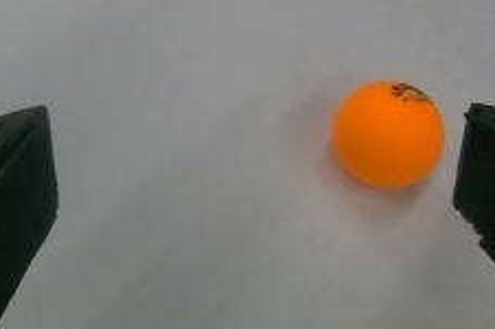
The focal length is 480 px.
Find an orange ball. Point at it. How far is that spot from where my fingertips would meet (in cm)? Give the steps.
Where the fingertips would meet: at (249, 130), depth ≈ 11.4 cm
Orange ball: at (386, 121), depth ≈ 16.4 cm
Ahead = object depth − fingertip depth = 16.4 − 11.4 = 5.0 cm
Right of the fingertips ≈ 5.2 cm
Down from the fingertips ≈ 0.0 cm
Distance = √(ahead² + right² + down²) = √(5.0² + 5.2² + 0.0²) = 7.2 cm
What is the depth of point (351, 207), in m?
0.184
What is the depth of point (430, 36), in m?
0.241
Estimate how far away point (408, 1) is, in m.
0.254
